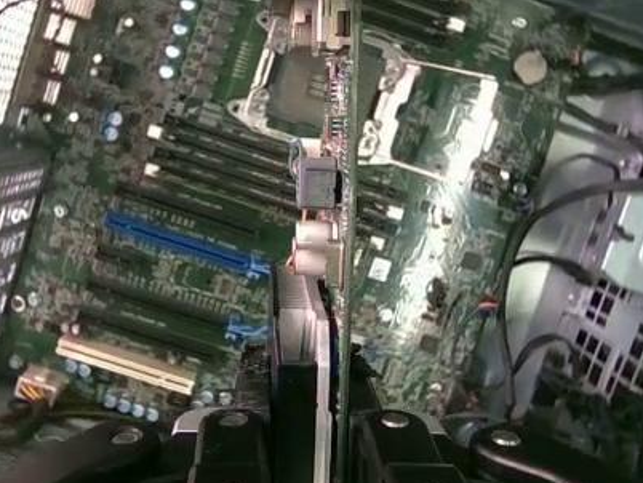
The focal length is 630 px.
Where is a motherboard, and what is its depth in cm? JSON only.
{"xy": [175, 112], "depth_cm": 37.8}
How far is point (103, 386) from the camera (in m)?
0.393
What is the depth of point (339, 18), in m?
0.126
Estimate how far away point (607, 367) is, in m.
0.366
